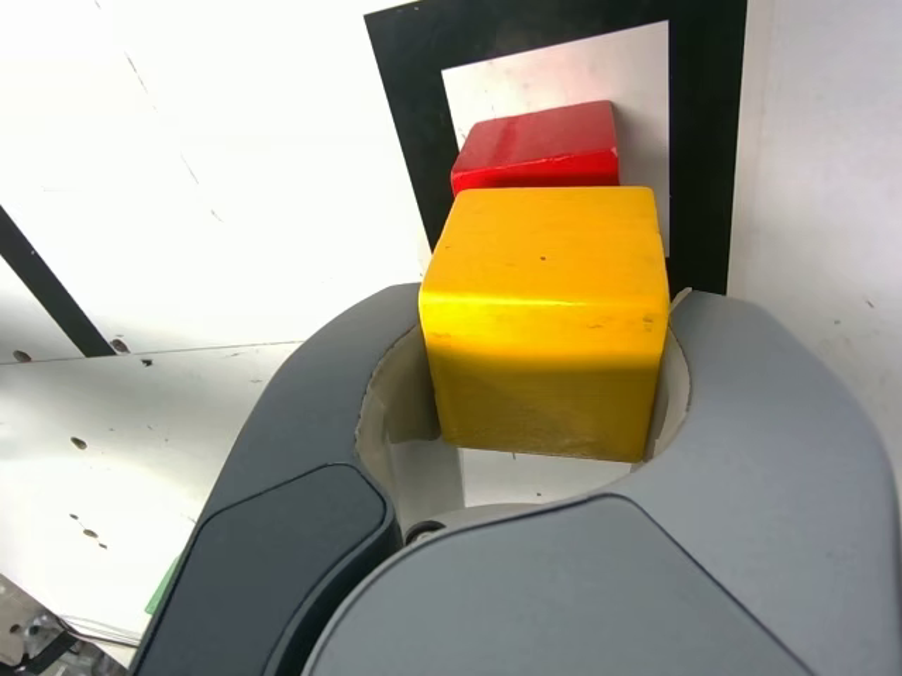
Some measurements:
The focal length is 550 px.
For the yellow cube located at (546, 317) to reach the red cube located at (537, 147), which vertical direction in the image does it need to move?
Up
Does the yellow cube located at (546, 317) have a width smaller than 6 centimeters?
Yes
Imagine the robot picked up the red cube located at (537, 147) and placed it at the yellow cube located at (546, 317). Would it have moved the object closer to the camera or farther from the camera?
Closer
